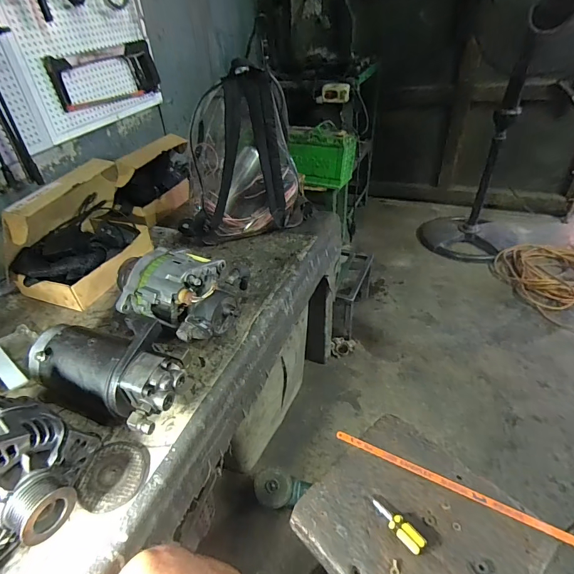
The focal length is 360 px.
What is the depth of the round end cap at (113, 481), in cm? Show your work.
Opposite edges: (78, 477), (147, 477)
Real span ≈ 9.3 cm
Apparent span = 147 − 78 = 69 px
Distance from the camera = focal length × real span ÷ apparent span = 360 × 9.3 ÷ 69 = 48.5 cm
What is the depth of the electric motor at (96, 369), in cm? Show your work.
Opposite edges: (29, 375), (185, 375)
Real span ≈ 24.9 cm
Apparent span = 185 − 29 = 156 px
Distance from the camera = focal length × real span ÷ apparent span = 360 × 24.9 ÷ 156 = 57.5 cm
